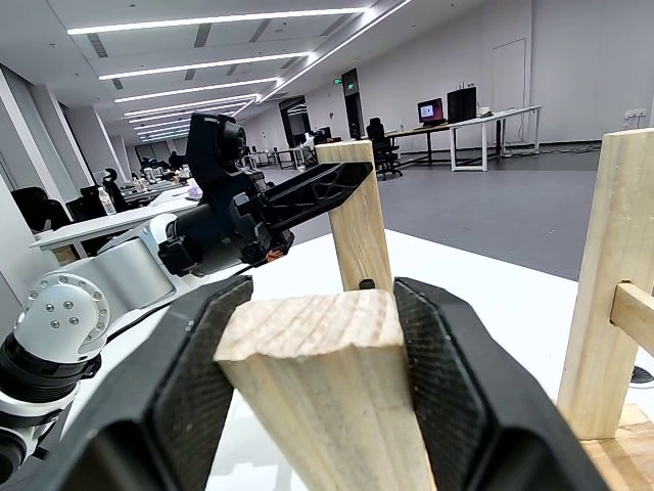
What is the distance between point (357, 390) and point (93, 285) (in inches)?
8.84

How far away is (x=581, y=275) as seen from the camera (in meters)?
0.20

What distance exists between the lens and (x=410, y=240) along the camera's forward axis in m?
0.73

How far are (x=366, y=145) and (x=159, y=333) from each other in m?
0.18

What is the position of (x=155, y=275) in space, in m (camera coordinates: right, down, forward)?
(-0.124, 0.008, 0.226)

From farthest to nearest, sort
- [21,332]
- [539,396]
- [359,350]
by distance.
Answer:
1. [21,332]
2. [359,350]
3. [539,396]

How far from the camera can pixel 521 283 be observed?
467mm

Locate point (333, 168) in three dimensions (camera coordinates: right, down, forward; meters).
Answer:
(0.005, -0.063, 0.203)

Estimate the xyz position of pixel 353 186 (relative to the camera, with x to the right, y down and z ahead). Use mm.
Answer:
(18, -52, 205)

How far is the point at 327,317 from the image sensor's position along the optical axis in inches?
3.17

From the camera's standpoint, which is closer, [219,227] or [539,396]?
[539,396]

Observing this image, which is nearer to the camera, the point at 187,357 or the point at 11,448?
the point at 187,357

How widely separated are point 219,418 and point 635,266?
0.23 metres

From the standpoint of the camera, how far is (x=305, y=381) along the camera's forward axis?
0.250 feet

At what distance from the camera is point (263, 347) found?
7.4 cm

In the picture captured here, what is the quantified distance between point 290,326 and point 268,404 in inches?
0.83

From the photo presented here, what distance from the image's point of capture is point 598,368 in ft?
0.69

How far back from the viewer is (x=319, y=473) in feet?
0.31

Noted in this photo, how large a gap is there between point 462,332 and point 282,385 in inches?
1.72

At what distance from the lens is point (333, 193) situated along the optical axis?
0.21m

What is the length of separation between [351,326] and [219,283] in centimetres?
3.8

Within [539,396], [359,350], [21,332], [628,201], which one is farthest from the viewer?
[21,332]
